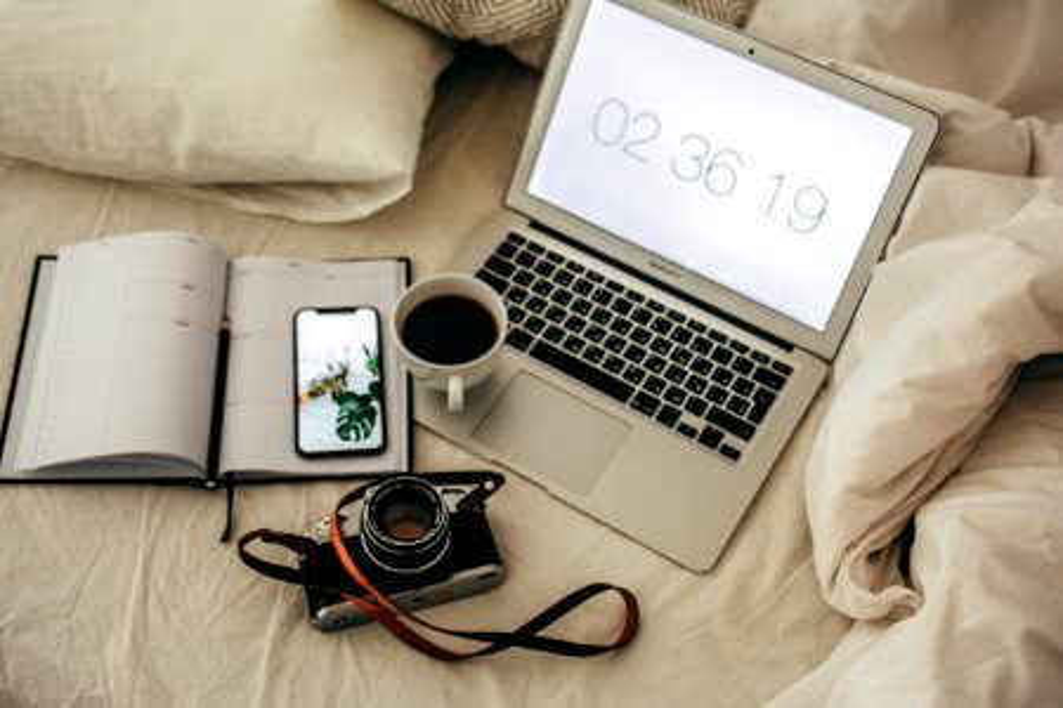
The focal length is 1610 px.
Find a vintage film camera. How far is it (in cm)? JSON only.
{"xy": [407, 546], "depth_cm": 122.2}
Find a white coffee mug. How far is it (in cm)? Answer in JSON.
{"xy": [450, 333], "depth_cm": 135.2}
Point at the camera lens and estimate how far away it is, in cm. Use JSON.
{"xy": [405, 525], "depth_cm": 126.2}
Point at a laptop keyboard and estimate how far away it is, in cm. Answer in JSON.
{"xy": [634, 348], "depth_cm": 140.2}
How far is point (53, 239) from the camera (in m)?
1.446
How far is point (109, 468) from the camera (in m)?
1.298
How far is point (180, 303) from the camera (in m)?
1.366
